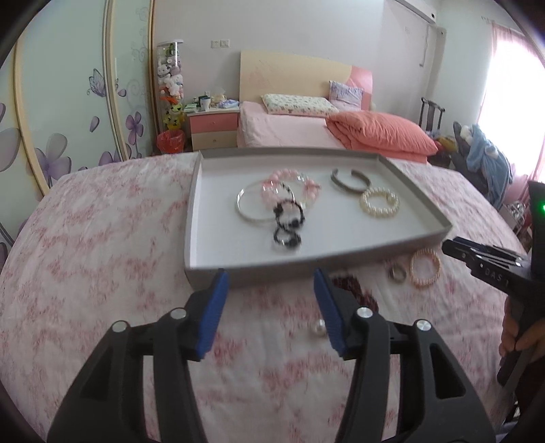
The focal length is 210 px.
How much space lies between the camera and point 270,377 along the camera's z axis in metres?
0.119

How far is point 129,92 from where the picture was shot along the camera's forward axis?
1.080 metres

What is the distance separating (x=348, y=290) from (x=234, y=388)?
12.7cm

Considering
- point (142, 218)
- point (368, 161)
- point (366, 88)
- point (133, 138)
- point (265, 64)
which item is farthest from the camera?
point (366, 88)

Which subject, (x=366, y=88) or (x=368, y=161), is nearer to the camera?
(x=368, y=161)

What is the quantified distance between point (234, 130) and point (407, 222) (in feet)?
5.839

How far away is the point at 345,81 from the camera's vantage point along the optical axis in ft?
5.871

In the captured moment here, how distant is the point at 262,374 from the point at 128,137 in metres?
1.701

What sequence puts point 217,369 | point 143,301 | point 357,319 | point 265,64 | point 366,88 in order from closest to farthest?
1. point 357,319
2. point 217,369
3. point 143,301
4. point 265,64
5. point 366,88

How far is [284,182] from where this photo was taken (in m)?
0.288

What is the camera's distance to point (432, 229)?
0.798 feet

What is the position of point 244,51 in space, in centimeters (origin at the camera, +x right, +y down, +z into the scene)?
(-25.9, -160.7, 146.8)

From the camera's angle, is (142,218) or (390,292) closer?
(390,292)

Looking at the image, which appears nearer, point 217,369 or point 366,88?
point 217,369

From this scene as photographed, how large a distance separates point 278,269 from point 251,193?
136 mm

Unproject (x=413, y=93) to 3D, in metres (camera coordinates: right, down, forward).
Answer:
(1.966, -1.792, 1.995)

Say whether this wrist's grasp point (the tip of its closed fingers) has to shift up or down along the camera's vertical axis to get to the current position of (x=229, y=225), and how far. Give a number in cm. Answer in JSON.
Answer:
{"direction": "up", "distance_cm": 3.1}

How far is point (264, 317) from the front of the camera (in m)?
0.156

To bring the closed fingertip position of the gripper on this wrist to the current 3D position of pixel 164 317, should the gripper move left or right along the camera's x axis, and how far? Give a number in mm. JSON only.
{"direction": "left", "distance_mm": 42}

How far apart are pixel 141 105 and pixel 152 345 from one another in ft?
6.533

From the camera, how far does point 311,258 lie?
15.9 cm

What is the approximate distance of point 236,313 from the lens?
0.510 ft

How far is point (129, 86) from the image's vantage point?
1.058 meters

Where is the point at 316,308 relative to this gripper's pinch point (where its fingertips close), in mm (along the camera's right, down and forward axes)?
(39, 38, 34)

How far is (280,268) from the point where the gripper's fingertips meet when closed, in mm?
30

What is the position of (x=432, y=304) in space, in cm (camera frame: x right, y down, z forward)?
(17.2, 8.8, 16.2)

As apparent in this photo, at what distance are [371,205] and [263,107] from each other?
5.716 feet
